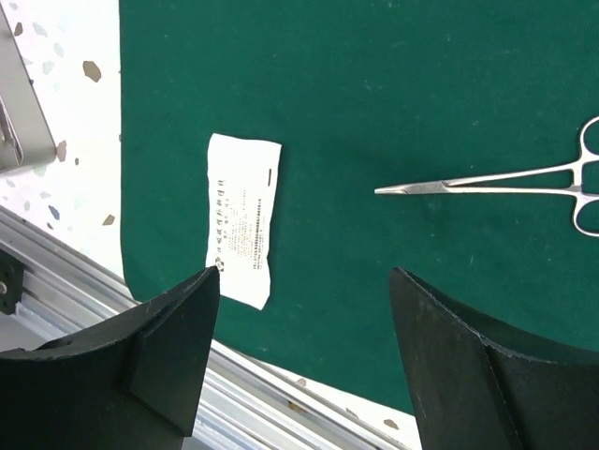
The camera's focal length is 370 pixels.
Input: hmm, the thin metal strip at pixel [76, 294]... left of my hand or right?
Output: left
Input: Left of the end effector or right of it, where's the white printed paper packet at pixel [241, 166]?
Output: left
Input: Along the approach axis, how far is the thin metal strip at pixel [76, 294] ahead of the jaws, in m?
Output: 0.104 m
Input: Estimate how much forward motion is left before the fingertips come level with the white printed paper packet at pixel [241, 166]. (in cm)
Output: 12.1 cm
